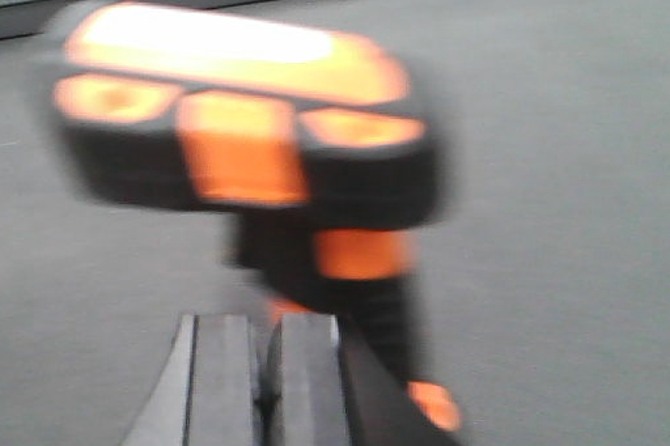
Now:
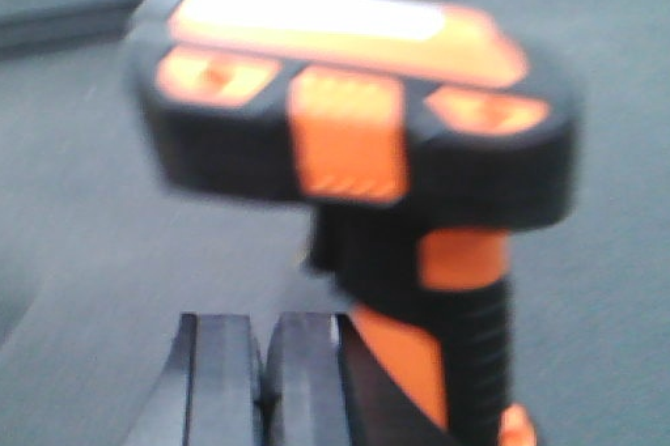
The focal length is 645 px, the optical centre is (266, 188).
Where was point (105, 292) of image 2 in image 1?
[50, 288]
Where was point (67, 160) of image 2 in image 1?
[10, 157]
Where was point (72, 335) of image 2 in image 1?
[18, 332]
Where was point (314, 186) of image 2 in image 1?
moved
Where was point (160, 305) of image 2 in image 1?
[106, 300]
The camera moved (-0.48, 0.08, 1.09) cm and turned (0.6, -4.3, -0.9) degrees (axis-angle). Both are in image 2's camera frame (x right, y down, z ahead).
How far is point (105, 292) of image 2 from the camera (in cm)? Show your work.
In image 1: (50, 288)
Lens distortion: small
Without the rotation = (50, 288) rotated by (-0.6, 4.3, 0.9) degrees = (101, 290)
Parallax in x = 101 − 105 = -4 px, too small to triangulate
Estimated depth ≈ 38.4 cm
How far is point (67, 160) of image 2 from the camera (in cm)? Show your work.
In image 1: (10, 157)
Lens distortion: small
Without the rotation = (10, 157) rotated by (-0.6, 4.3, 0.9) degrees = (65, 161)
Parallax in x = 65 − 67 = -2 px, too small to triangulate
Estimated depth ≈ 55.7 cm
